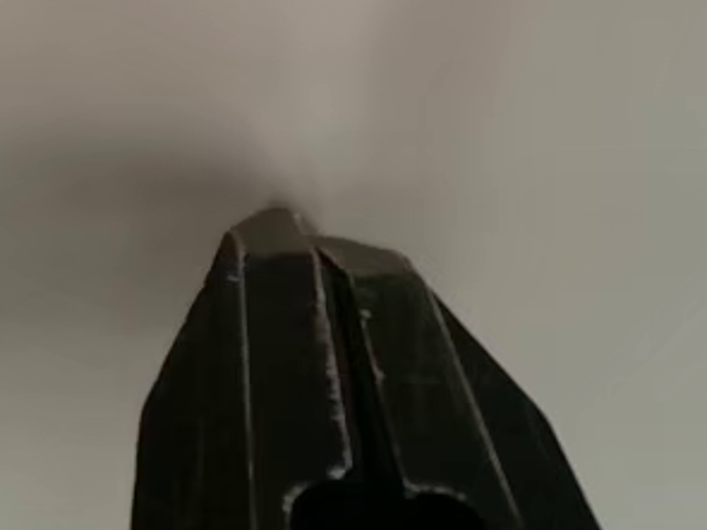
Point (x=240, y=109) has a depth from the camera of 10 centimeters.
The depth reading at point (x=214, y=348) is 7 centimeters.
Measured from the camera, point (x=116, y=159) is 10 centimeters away.
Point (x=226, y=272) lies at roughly 8 centimeters from the camera.
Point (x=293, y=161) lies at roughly 10 centimeters from the camera.
